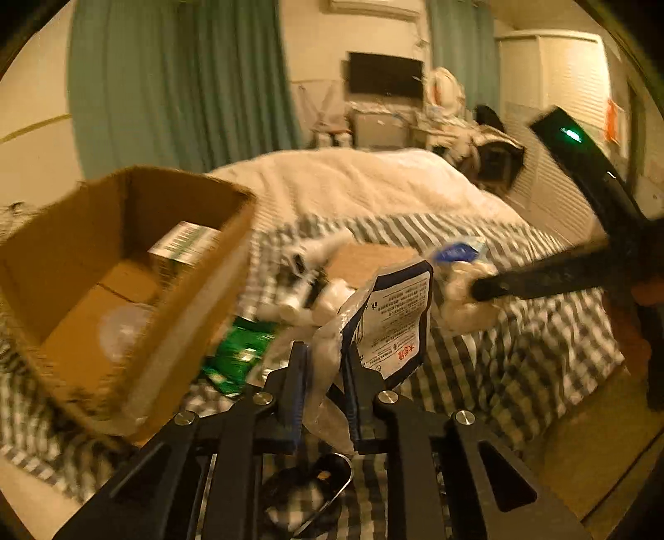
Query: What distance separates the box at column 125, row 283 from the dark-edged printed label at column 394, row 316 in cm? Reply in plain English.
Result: ~35.7 centimeters
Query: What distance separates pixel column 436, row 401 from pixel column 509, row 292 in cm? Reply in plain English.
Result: ~11.7 centimeters
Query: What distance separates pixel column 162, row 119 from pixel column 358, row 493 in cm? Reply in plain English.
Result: ~215.8 centimeters
